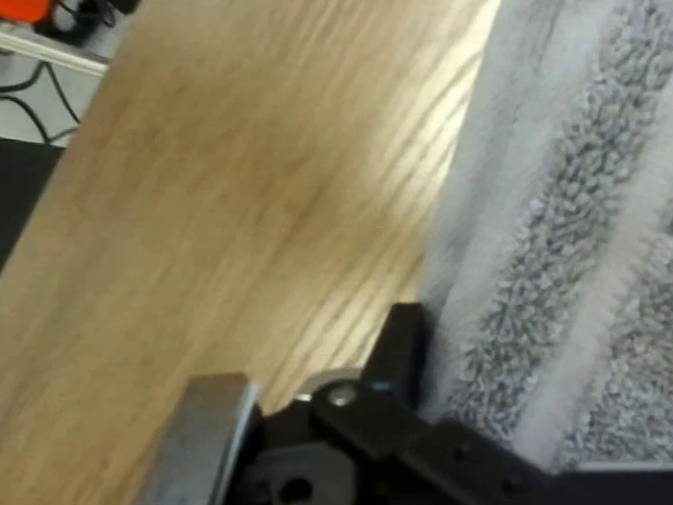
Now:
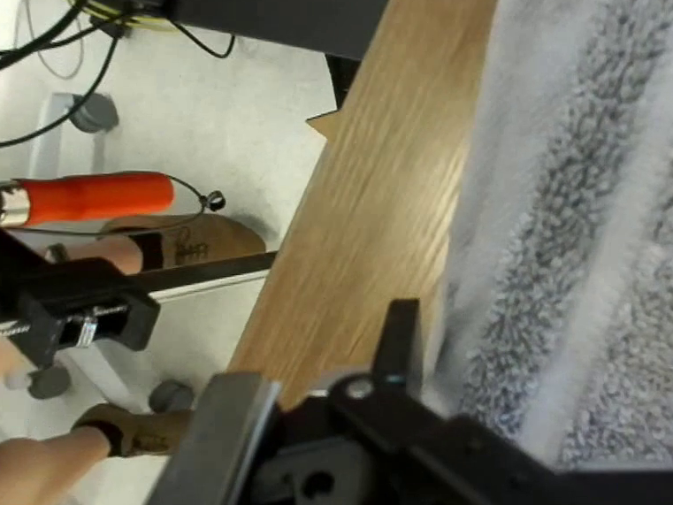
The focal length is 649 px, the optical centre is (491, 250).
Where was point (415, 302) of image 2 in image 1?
on the gripper
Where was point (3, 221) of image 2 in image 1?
out of view
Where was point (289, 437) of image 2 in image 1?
on the gripper
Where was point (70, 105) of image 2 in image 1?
out of view
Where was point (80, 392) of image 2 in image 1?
out of view
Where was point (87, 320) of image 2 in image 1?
out of view
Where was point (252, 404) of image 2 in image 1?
on the gripper
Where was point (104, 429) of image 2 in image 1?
out of view
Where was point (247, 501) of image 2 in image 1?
on the gripper
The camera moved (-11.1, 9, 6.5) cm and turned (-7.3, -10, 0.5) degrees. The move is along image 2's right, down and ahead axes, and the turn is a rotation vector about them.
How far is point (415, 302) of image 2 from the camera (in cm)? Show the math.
In image 1: it moves with the camera, so can't triangulate
Depth ~ 15.4 cm
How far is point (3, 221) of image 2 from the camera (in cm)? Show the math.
In image 1: out of view, so can't triangulate
Depth ~ 27.2 cm
